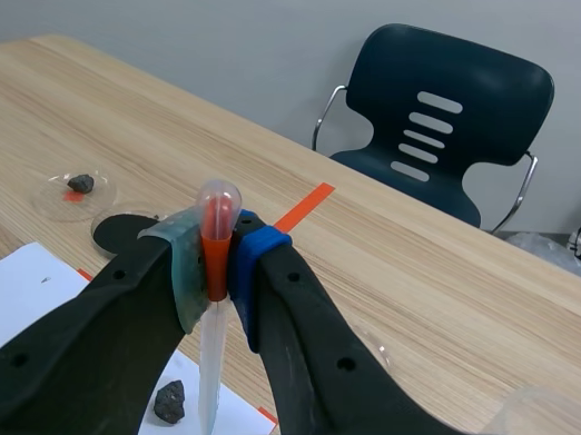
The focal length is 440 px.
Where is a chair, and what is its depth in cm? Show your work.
Position in the image: (440, 118)
Endpoints: (351, 72), (523, 154)
Span in pixels = √((523 - 351)² + (154 - 72)²) = 191 px
True span ≈ 45.2 cm
Distance from the camera = focal length × true span / span in pixels = 440 × 45.2 / 191 = 104.1 cm
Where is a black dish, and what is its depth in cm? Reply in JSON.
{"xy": [117, 231], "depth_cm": 46.7}
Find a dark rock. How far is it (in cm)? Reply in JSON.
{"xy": [169, 401], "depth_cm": 32.2}
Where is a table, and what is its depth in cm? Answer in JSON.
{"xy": [432, 274], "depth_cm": 49.4}
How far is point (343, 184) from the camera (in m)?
0.61
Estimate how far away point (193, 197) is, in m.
0.54
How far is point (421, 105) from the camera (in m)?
1.09
